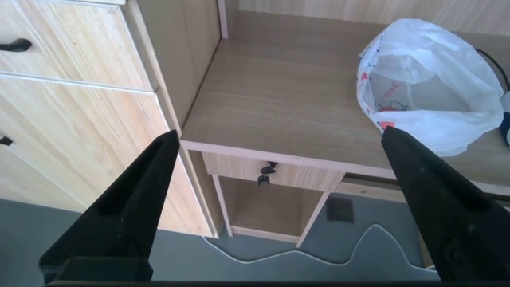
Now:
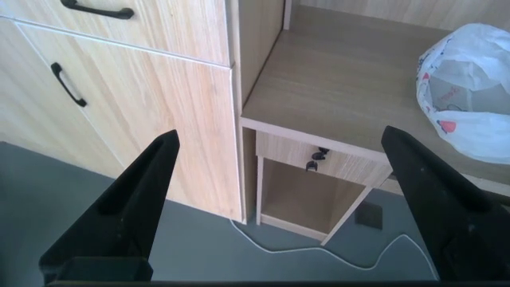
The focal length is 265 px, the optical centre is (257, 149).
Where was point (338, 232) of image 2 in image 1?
[309, 233]
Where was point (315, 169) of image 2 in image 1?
[267, 182]
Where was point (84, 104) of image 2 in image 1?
[8, 141]
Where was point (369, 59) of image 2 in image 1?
[311, 61]
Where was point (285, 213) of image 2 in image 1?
[255, 222]
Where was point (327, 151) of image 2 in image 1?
[276, 164]
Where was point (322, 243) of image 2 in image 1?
[297, 245]
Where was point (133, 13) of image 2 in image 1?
[30, 44]
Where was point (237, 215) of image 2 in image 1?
[206, 231]
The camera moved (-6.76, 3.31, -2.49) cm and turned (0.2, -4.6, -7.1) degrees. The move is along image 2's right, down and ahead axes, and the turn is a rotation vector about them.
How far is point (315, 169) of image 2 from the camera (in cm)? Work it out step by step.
In image 1: (267, 182)
Lens distortion: small
With the camera's turn undone = (267, 182) rotated by (-0.2, 4.6, 7.1) degrees = (284, 185)
Disparity in x = 284 − 315 = -31 px
Pixels from centre = 284 − 257 = 27 px
Depth = (focal length × move right − pixels from centre × move ahead) / disparity = (265 × (-6.76) − 27 × (-2.49)) / (-31) = (-1791.4 − (-67.23)) / (-31) = -1724.17 / (-31) = 55.6 cm
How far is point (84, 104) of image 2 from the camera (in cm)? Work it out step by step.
In image 1: (8, 141)
Lens distortion: small
With the camera's turn undone = (8, 141) rotated by (-0.2, 4.6, 7.1) degrees = (48, 115)
Disparity in x = 48 − 84 = -36 px
Pixels from centre = 48 − 257 = -209 px
Depth = (focal length × move right − pixels from centre × move ahead) / disparity = (265 × (-6.76) − (-209) × (-2.49)) / (-36) = (-1791.4 − 520.41) / (-36) = -2311.81 / (-36) = 64.2 cm
